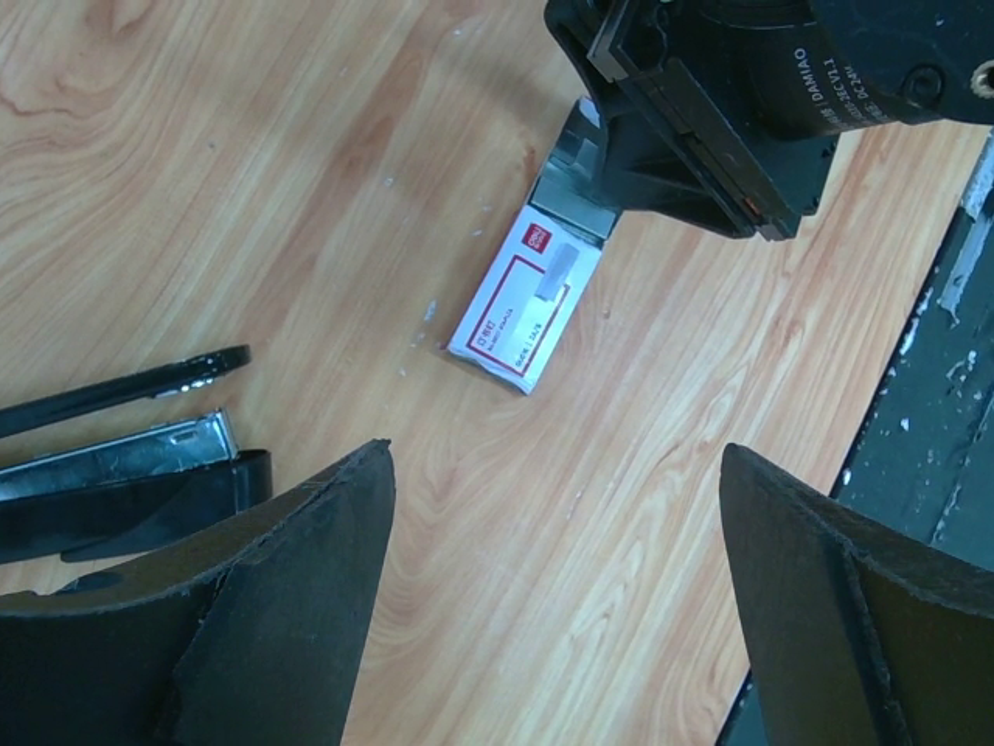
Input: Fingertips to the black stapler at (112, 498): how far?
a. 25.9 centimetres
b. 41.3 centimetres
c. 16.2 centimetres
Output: c. 16.2 centimetres
